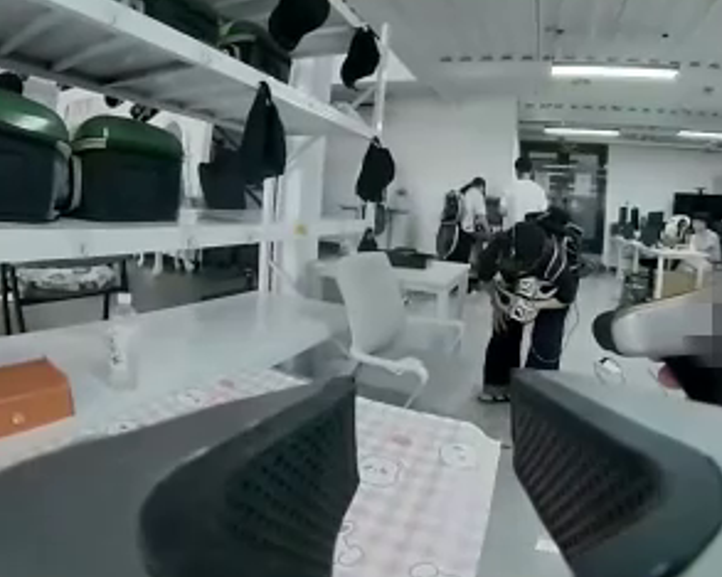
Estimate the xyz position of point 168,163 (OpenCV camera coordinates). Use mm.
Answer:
(-510, -297, 897)

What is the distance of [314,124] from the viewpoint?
4.608 ft

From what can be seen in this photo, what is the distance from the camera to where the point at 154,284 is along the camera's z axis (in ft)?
10.80

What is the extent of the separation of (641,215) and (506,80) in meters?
2.44

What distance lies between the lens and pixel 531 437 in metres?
0.10

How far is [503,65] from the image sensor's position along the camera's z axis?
3367mm

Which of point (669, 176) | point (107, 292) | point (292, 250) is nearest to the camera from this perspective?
point (107, 292)

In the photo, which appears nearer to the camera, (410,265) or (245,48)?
(245,48)

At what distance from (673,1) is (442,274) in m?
2.74

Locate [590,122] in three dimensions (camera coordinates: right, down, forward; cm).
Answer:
(276.6, -191.5, 361.2)

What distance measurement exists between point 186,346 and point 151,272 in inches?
116.45

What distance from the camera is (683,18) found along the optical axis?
5.726 ft

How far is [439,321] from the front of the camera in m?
1.80

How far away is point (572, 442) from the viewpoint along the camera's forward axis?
8.0 centimetres

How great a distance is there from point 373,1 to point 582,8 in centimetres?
177.8

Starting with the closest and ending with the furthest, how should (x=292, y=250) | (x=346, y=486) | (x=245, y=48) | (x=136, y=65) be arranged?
(x=346, y=486)
(x=136, y=65)
(x=245, y=48)
(x=292, y=250)

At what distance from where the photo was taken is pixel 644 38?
7.288 ft

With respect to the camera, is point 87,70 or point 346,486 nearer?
point 346,486

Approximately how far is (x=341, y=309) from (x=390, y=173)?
2.249 feet

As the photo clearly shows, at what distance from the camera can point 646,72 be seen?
7.272 feet

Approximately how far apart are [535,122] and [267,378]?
4.36 metres

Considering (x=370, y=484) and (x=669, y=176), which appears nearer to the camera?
(x=370, y=484)

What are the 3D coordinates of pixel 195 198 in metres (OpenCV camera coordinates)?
(-1.754, -0.871, 3.753)
